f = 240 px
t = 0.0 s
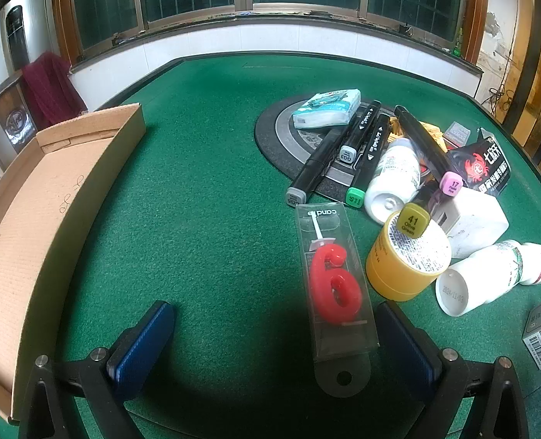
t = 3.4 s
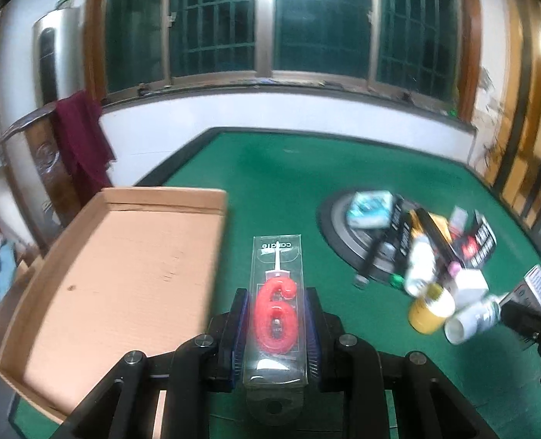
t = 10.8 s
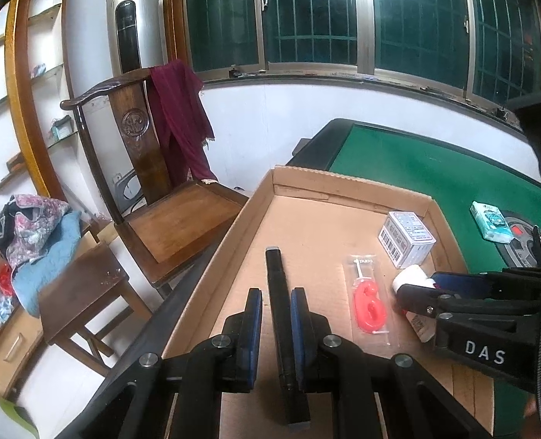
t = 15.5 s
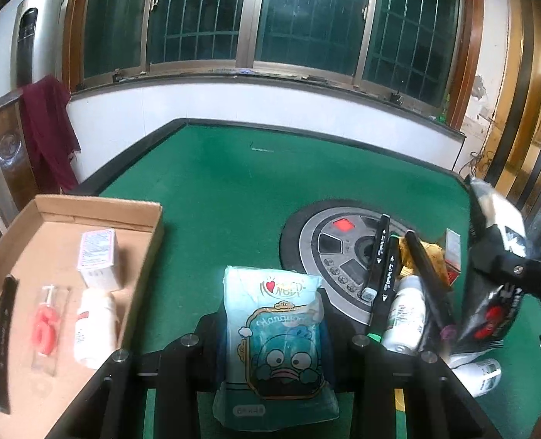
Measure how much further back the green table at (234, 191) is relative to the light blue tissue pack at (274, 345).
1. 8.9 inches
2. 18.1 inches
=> 1
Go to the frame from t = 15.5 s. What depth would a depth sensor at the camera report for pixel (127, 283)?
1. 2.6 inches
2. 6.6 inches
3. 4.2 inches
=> 2
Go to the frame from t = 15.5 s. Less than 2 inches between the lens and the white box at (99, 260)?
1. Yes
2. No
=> 2
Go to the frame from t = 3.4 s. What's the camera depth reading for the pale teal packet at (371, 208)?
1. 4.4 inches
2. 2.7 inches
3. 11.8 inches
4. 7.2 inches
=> 3
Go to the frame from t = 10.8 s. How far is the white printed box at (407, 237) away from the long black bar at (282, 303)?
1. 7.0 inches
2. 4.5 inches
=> 2
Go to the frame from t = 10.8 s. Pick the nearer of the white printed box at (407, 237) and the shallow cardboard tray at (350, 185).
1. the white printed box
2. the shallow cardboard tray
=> 1
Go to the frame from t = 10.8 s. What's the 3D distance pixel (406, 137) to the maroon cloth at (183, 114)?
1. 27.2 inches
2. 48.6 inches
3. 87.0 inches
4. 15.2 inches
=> 1
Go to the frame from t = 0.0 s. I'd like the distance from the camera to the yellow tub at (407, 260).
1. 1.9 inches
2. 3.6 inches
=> 2
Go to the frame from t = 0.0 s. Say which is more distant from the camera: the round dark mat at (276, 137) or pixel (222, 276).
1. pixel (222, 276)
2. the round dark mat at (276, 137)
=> 2
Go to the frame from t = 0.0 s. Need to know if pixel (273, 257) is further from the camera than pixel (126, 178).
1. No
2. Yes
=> 1
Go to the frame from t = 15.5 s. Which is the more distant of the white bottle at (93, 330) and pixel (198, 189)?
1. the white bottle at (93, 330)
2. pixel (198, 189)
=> 2
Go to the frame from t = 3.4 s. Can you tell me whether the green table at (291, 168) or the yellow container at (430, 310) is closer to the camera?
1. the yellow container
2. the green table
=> 1
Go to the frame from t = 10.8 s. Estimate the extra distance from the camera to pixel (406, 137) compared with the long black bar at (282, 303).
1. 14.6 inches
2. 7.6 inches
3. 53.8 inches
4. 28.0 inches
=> 1
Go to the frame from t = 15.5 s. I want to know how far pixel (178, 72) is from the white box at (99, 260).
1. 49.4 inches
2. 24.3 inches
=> 1
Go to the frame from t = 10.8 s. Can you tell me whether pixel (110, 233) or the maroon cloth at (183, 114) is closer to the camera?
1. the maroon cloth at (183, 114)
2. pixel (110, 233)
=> 1
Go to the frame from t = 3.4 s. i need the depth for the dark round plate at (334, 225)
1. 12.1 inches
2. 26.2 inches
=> 1
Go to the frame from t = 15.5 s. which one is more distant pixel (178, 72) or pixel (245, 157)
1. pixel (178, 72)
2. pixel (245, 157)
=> 1
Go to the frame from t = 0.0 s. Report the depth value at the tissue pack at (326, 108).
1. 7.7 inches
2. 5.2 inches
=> 1
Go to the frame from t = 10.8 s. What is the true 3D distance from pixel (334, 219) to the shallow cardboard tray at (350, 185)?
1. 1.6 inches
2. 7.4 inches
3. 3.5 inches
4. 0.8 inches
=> 1
